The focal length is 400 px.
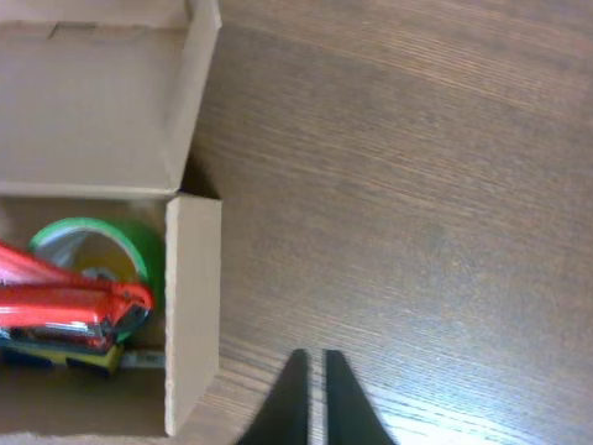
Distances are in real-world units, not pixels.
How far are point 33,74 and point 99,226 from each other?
10.8 centimetres

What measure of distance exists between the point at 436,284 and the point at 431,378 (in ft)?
0.246

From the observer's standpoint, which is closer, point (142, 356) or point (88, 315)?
point (88, 315)

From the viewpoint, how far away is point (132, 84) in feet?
0.854

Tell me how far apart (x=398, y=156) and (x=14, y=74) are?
10.66 inches

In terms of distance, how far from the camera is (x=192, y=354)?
252mm

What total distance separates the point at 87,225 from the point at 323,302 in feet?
0.579

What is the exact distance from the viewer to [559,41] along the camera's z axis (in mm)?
298

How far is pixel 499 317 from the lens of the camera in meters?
0.307

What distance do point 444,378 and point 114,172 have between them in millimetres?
278

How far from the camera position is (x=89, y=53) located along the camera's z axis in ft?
0.929

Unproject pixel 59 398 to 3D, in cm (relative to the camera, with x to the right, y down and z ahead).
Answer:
(-15.2, 11.4, 26.6)

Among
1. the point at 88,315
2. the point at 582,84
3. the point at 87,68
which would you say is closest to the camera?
the point at 88,315

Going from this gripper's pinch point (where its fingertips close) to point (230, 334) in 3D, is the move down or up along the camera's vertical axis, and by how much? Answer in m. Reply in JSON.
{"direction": "down", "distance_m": 0.054}

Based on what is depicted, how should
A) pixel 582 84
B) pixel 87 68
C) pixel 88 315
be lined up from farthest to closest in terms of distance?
pixel 582 84, pixel 87 68, pixel 88 315

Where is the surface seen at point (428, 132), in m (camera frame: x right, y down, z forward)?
(0.103, -0.070, 0.306)

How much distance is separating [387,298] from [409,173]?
0.325ft

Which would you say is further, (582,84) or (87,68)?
(582,84)

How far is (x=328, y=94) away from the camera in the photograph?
31.0 centimetres

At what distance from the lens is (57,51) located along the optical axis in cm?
28.6

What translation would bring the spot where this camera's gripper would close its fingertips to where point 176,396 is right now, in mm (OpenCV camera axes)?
(-70, 60, 126)

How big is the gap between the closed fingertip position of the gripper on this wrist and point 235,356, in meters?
0.242

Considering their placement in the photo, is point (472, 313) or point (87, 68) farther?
point (472, 313)

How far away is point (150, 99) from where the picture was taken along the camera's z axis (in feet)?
0.827

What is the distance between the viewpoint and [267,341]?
0.318m

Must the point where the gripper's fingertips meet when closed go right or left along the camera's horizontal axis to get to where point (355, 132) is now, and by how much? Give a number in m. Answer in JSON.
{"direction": "right", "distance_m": 0.041}

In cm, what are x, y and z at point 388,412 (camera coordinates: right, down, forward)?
(7.3, 15.1, 31.4)
